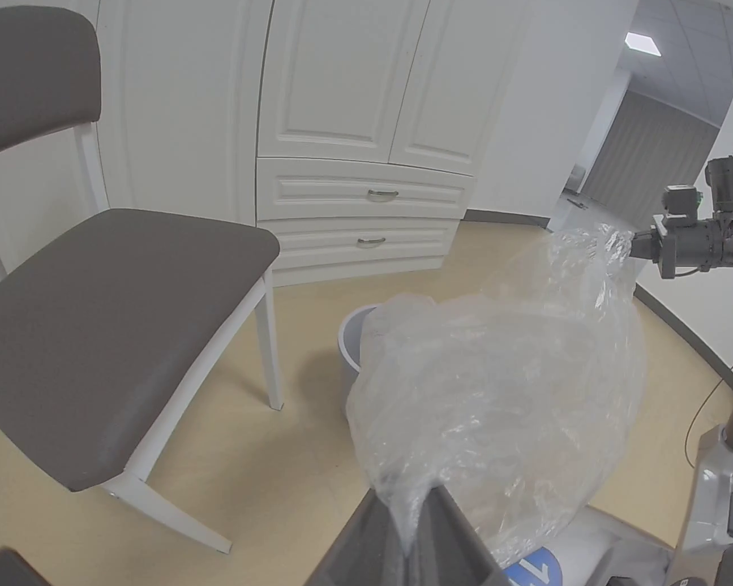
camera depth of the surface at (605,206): 4899 mm
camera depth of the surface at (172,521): 248 mm
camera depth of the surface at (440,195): 1057 mm
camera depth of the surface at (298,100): 691 mm
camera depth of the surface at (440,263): 1312 mm
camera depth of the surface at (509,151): 1704 mm
